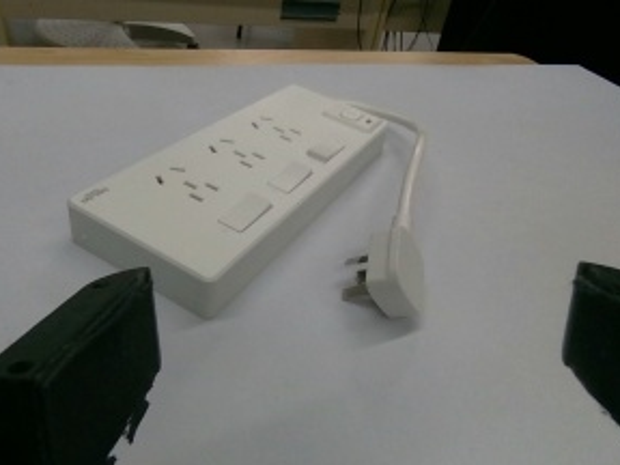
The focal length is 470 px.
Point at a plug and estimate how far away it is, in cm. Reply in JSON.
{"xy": [390, 276], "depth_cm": 20.8}
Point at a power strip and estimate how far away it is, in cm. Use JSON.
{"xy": [192, 216], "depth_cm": 22.5}
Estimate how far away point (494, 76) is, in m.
0.557
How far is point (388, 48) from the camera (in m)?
1.832
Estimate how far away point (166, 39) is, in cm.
206.2
